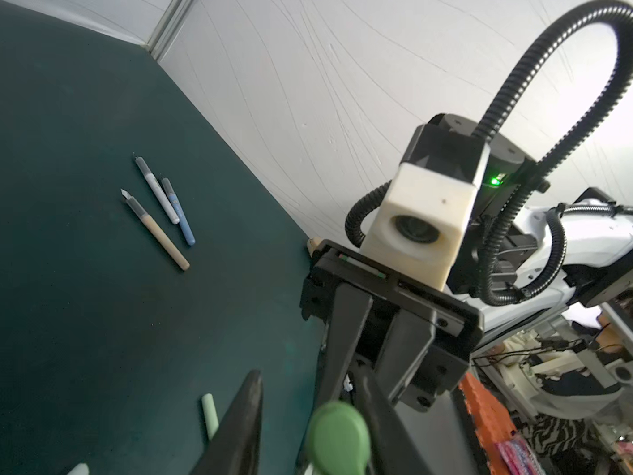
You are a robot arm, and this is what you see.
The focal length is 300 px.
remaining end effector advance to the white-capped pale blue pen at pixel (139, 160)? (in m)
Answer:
0.367
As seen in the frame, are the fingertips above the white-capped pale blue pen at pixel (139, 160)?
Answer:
nope
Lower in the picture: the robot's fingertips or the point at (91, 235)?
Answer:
the robot's fingertips
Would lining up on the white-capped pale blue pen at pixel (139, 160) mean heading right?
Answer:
nope
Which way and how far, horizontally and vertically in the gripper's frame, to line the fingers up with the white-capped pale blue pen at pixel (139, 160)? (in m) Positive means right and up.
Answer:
[-0.239, -0.041]
